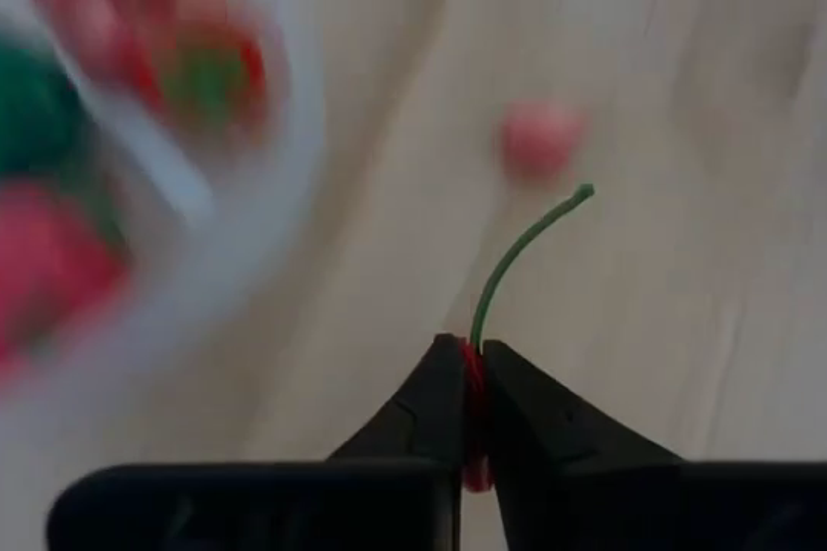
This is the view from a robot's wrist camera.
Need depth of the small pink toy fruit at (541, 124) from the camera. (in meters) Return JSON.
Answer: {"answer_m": 0.177}
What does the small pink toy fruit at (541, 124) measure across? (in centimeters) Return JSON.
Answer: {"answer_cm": 2.9}
